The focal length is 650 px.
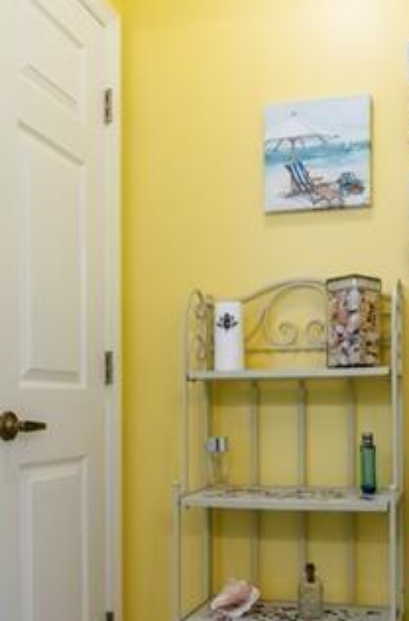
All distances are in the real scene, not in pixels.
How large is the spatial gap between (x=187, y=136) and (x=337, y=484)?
1.10 metres

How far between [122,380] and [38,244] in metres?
0.49

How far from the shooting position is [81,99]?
1.94 meters

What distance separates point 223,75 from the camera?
201cm

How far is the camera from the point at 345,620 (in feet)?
4.94

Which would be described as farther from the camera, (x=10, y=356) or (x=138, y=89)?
(x=138, y=89)

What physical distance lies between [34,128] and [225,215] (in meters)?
0.54

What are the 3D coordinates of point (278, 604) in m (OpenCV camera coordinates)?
(0.20, 0.82, 1.69)

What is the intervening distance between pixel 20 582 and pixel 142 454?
1.76 feet

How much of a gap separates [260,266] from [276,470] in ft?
1.92

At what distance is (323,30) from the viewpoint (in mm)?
1907

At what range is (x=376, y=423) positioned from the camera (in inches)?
66.5

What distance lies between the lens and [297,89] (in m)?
1.91

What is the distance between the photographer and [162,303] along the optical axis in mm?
1978

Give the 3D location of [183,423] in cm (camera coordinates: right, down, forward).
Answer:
(-5, 32, 178)

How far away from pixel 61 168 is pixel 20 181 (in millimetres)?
179

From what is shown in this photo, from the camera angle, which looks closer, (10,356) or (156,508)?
(10,356)

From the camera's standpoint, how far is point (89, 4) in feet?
6.52

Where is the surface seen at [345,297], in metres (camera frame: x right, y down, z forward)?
(0.36, -0.03, 1.62)

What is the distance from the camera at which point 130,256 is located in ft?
6.67
